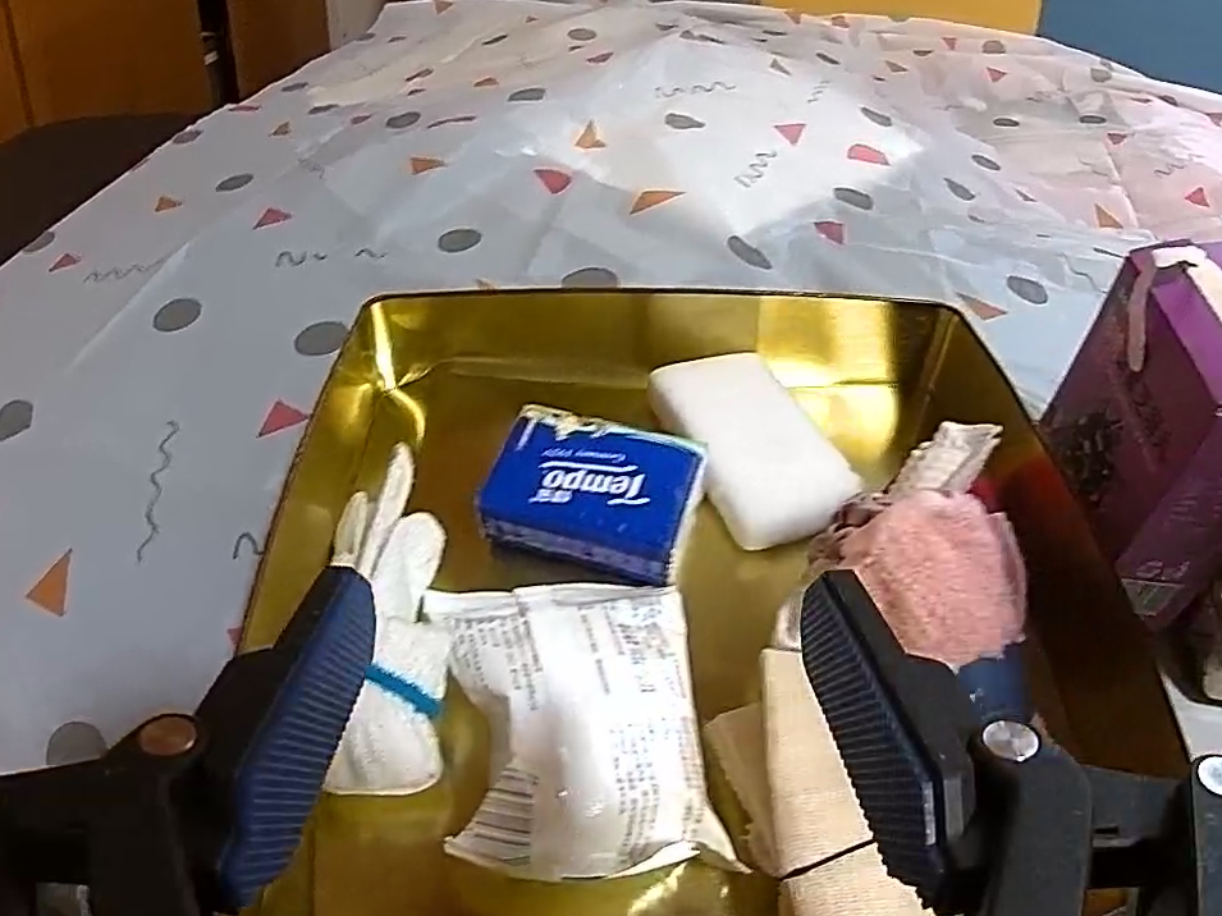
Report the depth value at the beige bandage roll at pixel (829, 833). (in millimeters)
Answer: 177 millimeters
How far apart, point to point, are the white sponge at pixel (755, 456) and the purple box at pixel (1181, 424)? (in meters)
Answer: 0.17 meters
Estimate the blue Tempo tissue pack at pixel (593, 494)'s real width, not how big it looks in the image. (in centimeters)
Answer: 7 centimeters
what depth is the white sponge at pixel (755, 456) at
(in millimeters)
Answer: 302 millimeters
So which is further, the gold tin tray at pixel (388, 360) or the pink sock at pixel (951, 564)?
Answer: the gold tin tray
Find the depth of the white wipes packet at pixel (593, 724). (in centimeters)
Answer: 20 centimeters
